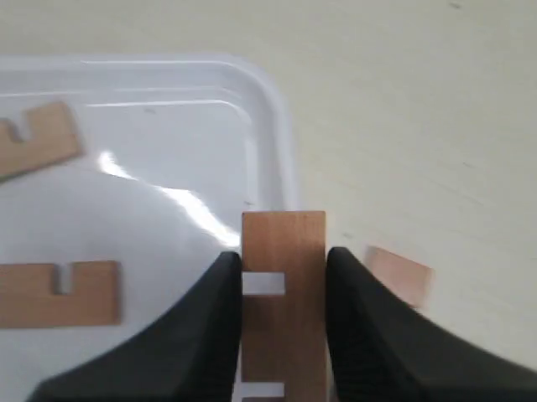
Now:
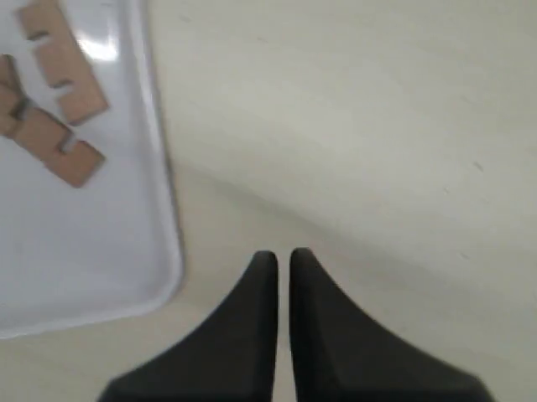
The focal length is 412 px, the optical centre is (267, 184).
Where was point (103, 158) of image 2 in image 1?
out of view
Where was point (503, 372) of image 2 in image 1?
out of view
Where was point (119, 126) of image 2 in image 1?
hidden
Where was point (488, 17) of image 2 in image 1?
out of view
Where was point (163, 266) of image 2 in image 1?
out of view
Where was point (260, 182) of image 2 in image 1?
out of view
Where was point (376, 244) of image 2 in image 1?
out of view
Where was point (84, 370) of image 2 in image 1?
out of view
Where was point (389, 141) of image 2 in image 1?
out of view
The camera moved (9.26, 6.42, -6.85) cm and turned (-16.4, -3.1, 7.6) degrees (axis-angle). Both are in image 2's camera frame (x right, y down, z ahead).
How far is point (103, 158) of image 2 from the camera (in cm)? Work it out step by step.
Same point in image 1: out of view, so can't triangulate
Depth by eye ≈ 26.3 cm
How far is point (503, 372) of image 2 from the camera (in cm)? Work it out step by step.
Same point in image 1: out of view, so can't triangulate
Depth by eye ≈ 27.9 cm
